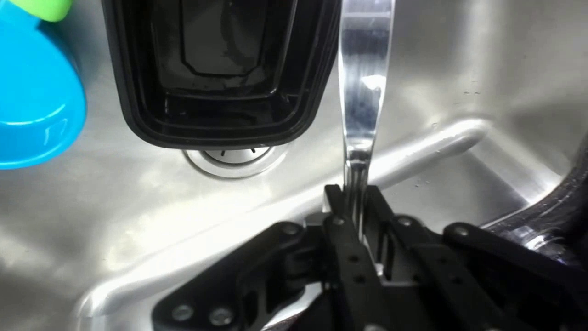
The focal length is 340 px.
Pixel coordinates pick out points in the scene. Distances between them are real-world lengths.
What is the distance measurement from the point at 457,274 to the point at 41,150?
0.287 meters

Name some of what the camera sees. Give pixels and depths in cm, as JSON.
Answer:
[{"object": "knife", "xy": [364, 88], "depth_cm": 13.4}]

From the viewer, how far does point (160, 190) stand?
359 mm

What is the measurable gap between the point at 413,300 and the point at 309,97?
8.74 inches

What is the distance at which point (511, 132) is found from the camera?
376 mm

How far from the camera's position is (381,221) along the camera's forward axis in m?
0.138

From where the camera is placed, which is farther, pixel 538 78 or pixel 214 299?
pixel 538 78

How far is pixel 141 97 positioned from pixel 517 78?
1.146 feet

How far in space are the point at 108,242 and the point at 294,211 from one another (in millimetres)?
216

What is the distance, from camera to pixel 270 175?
15.32 inches

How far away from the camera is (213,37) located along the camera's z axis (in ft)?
0.860

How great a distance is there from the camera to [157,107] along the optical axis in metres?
0.266

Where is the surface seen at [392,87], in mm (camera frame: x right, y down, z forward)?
(103, -83, 352)

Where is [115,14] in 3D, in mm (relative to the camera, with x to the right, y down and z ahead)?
(-106, -91, 201)

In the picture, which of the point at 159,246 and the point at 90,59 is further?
the point at 159,246

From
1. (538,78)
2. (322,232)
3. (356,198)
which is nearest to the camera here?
(322,232)

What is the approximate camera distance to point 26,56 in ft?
0.766

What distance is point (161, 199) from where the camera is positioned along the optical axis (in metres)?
0.367
